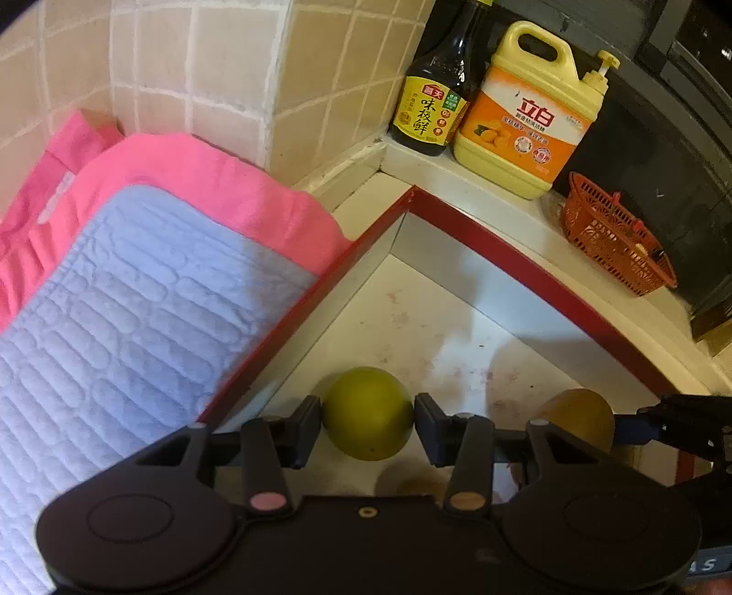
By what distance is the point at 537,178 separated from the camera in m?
0.377

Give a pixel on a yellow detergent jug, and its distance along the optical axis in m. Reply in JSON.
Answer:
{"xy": [535, 119], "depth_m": 0.318}

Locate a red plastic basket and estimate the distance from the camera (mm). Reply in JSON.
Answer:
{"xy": [613, 234], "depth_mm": 334}

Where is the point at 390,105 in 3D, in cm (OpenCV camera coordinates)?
(2.7, -26.4, 35.8)

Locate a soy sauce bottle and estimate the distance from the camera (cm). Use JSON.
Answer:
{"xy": [434, 92], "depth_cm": 32.7}

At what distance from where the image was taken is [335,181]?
0.320 metres

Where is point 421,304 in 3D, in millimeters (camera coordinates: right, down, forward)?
(38, -12, 242)

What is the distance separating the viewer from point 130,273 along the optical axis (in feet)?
0.655

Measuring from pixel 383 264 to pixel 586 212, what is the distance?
29.3 cm

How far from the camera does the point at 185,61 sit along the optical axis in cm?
15.9

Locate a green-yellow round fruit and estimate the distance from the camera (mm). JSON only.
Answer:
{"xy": [367, 412], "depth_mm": 134}

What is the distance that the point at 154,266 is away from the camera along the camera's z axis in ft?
0.668

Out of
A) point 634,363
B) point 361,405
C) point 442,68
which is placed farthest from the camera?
point 442,68

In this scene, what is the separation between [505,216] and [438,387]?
0.971 ft

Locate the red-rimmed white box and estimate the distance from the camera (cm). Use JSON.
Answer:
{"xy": [503, 247], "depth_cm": 20.2}

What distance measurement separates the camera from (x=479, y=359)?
23.0cm

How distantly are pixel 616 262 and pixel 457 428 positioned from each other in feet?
1.349

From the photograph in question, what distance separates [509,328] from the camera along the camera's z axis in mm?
245

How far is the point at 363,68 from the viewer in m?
0.241

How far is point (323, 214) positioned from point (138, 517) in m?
0.211

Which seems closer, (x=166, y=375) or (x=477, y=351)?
(x=166, y=375)

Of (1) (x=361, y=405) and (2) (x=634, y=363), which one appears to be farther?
(2) (x=634, y=363)
